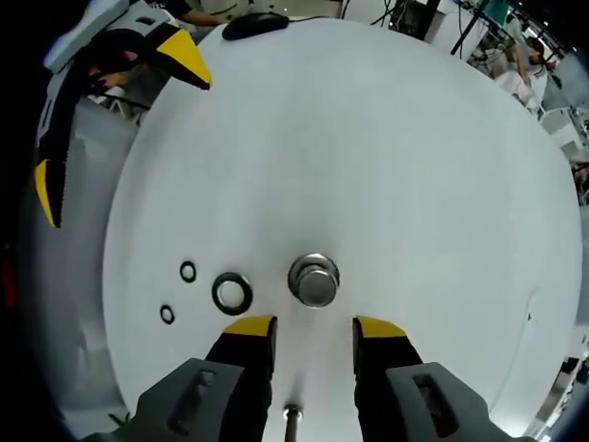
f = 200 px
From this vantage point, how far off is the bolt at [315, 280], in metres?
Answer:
0.086m
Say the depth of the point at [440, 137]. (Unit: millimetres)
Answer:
168mm
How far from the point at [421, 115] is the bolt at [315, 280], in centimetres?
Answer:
21.6cm
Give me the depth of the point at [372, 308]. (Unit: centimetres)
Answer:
14.1cm
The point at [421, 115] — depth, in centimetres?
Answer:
17.5cm
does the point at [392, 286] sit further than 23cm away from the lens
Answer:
no
